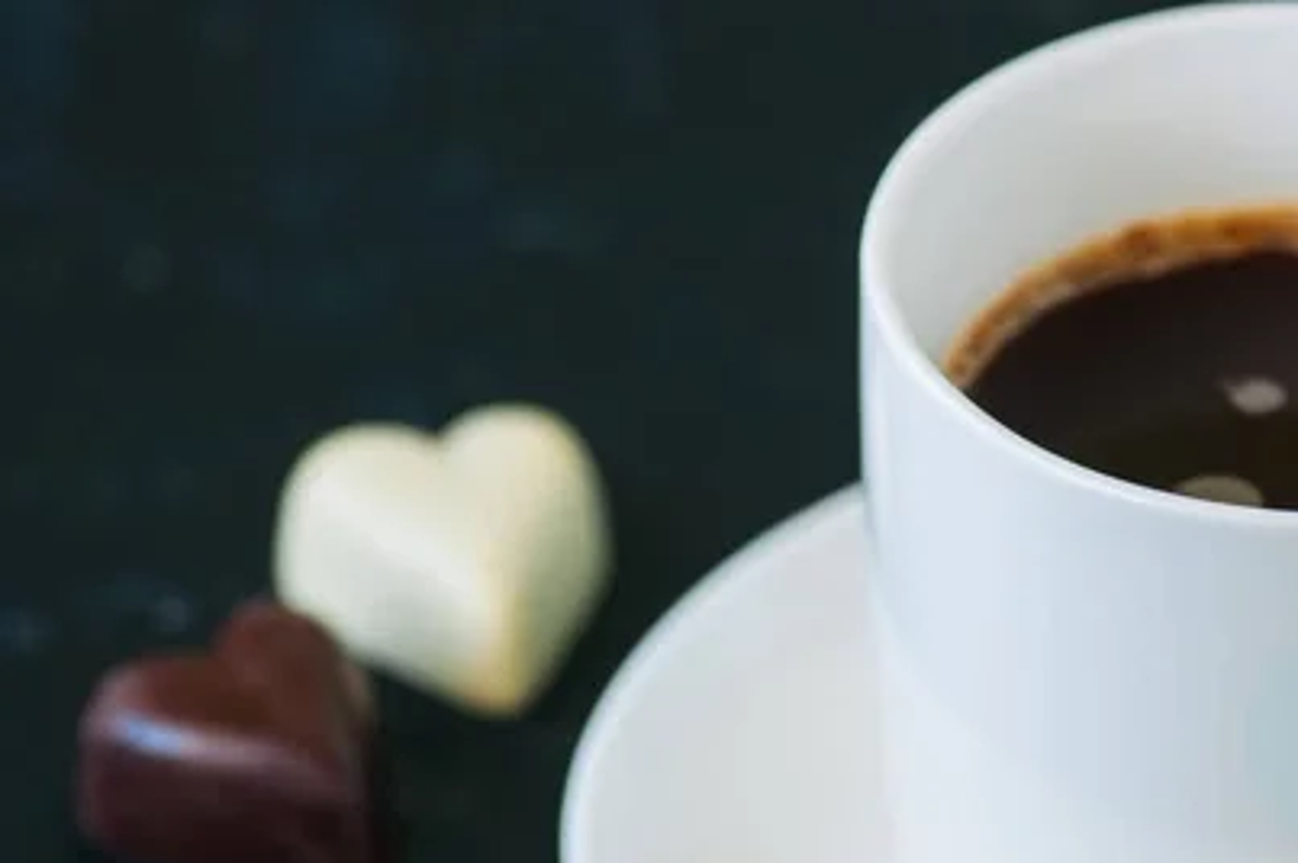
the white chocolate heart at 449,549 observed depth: 39.7 cm.
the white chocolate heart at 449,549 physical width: 2.8 cm.
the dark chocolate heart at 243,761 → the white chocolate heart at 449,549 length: 2.9 cm.
